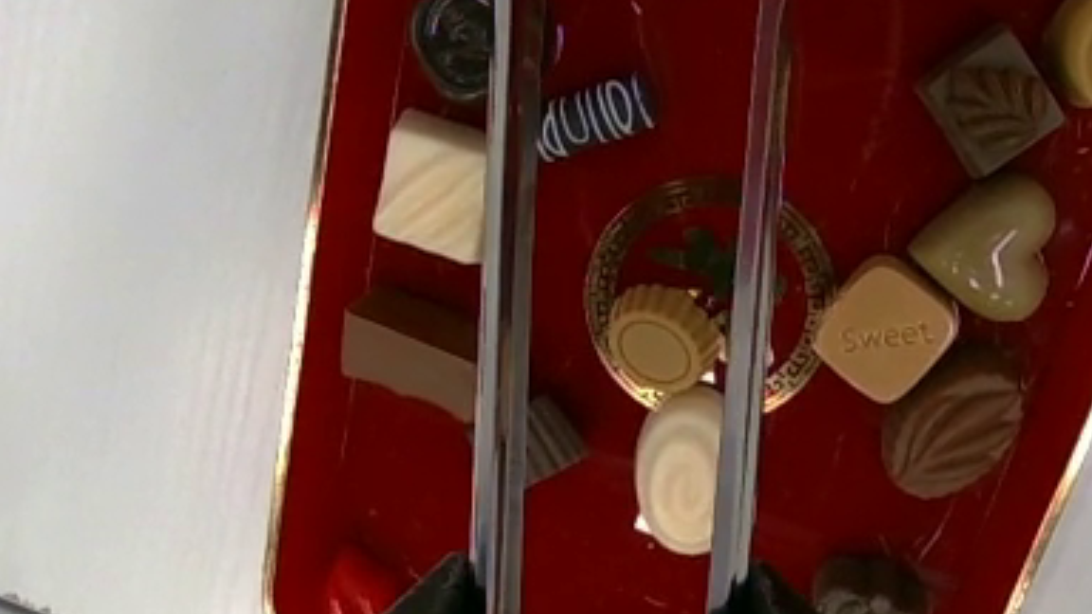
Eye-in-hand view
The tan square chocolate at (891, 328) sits 228 mm from the camera.
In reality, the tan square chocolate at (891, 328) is 24 mm wide.
